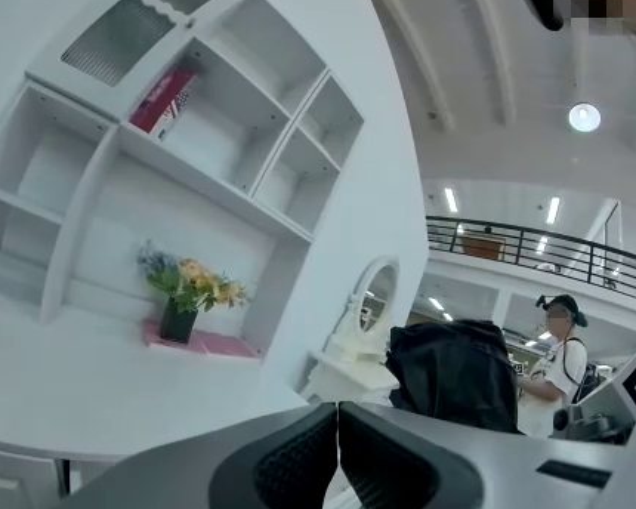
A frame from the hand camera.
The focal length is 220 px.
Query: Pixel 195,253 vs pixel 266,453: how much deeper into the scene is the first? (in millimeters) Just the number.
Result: 738
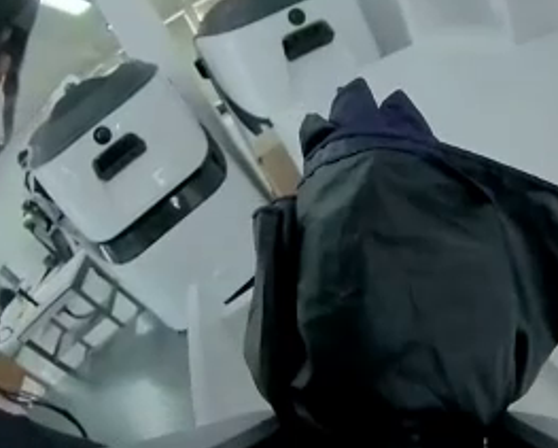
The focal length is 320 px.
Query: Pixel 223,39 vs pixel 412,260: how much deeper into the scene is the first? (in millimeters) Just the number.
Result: 868
